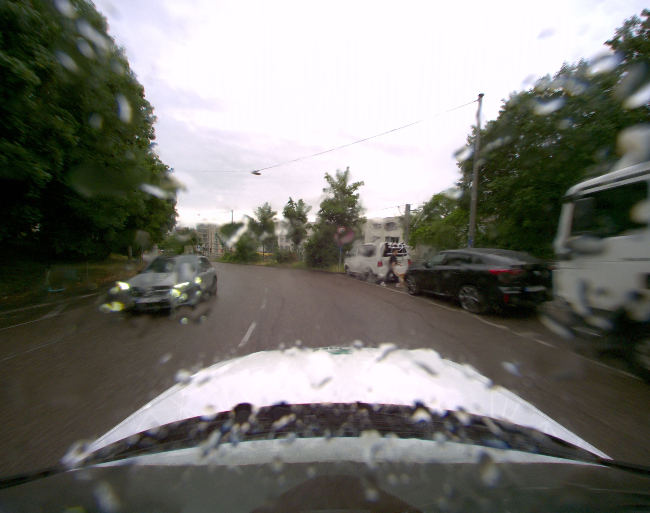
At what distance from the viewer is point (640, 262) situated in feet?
8.87

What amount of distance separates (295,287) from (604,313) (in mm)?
9714

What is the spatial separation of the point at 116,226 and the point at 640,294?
16894 millimetres

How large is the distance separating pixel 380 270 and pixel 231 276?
12.0 m

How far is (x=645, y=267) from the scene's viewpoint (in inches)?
105

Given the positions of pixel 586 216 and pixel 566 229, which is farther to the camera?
pixel 566 229

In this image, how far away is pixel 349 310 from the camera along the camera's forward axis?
6.51 m

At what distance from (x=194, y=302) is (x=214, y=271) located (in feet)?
9.06

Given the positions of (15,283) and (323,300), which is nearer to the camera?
(323,300)

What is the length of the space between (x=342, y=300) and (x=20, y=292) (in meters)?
12.6

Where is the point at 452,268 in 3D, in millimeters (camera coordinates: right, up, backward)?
(3266, -356, -6465)

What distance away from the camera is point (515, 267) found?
5209mm

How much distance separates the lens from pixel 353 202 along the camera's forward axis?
17143 millimetres

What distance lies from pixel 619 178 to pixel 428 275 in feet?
16.1

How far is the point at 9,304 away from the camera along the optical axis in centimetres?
832

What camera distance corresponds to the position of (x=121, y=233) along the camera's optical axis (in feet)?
48.4

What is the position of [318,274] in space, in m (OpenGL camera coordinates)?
(-0.84, -1.37, -17.77)

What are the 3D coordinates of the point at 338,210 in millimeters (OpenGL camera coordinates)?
(635, 2974, -16533)

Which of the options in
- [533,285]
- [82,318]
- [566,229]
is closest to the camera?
[566,229]

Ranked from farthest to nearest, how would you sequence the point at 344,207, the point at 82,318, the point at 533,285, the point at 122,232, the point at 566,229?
1. the point at 344,207
2. the point at 122,232
3. the point at 82,318
4. the point at 533,285
5. the point at 566,229

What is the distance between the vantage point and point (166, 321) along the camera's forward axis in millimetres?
6648

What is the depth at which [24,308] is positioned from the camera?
7.86 metres

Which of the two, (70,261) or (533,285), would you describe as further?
(70,261)
